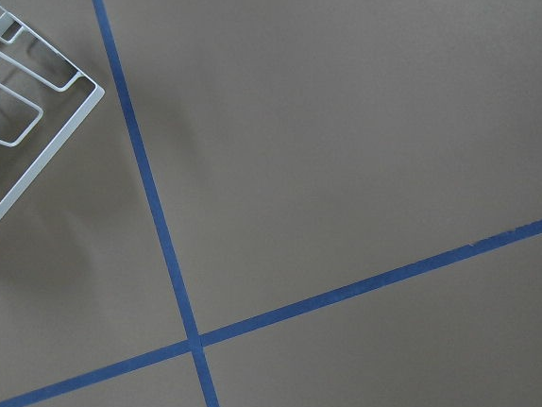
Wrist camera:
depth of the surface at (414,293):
0.342 m.
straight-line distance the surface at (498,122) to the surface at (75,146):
0.364 m.
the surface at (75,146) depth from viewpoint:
0.399 m.
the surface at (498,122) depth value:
0.354 m.
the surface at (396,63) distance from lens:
0.372 m.
